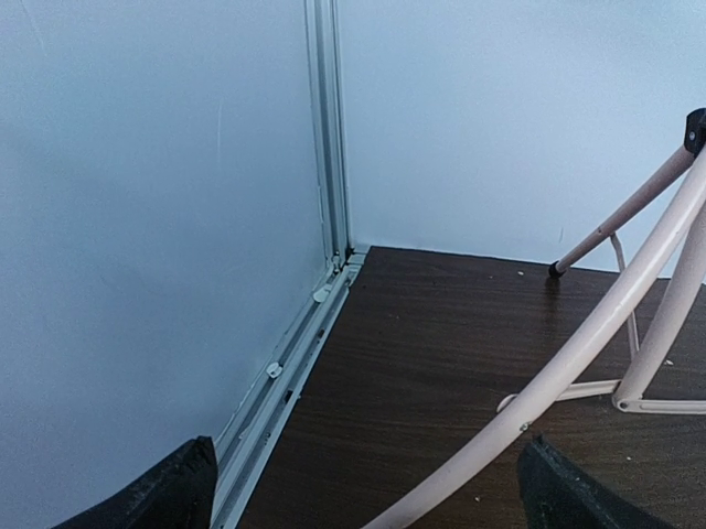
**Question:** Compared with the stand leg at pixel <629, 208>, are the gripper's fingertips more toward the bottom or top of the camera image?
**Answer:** bottom

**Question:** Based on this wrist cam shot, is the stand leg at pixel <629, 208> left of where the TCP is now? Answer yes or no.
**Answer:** no

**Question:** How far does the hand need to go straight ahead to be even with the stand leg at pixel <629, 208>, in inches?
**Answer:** 6.6

